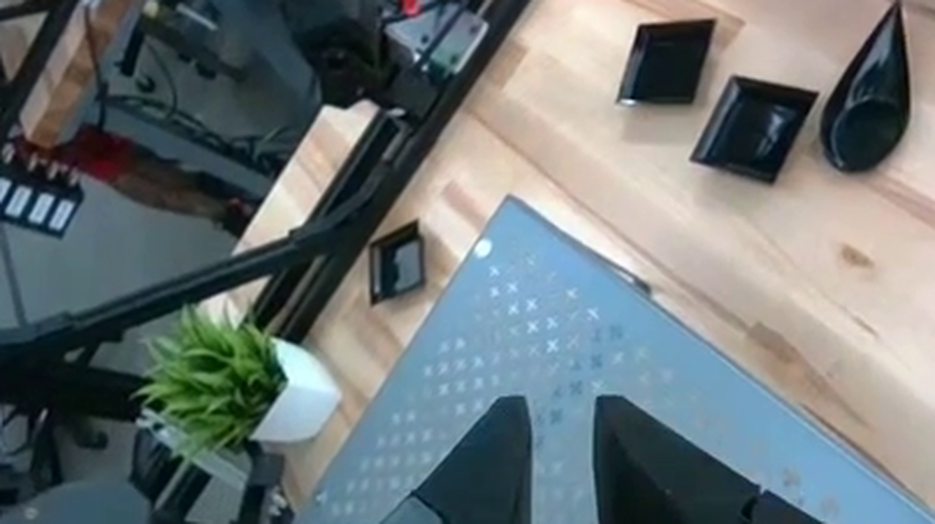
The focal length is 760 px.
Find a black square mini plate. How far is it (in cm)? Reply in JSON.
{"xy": [752, 128], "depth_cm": 47.2}
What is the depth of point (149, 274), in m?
2.67
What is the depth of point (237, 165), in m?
1.82
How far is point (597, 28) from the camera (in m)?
0.59
